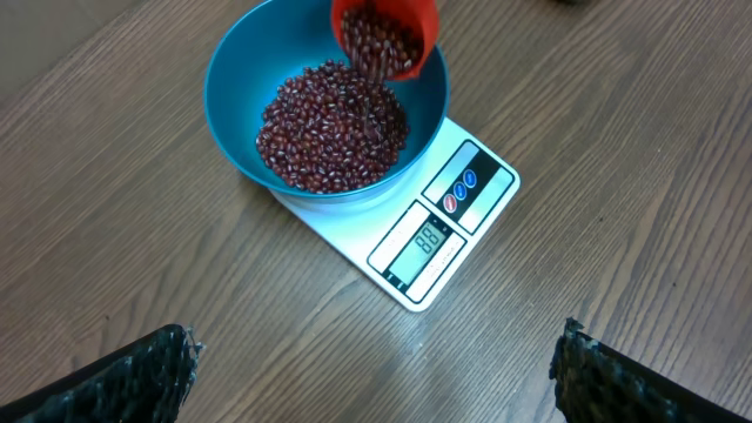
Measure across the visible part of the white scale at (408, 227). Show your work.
Real span ~ 14.9 cm
Opposite edges: (345, 255), (455, 125)
Span in pixels = sqrt((455 - 345)**2 + (255 - 125)**2) = 170 px
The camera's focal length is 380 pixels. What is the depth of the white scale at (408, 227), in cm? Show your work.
Depth = focal length * real span / span in pixels = 380 * 14.9 / 170 = 33.3 cm
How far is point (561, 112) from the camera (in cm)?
36.7
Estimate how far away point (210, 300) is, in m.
0.317
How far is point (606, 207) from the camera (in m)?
0.339
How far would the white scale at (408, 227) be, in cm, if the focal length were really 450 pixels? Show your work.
Depth = focal length * real span / span in pixels = 450 * 14.9 / 170 = 39.4 cm
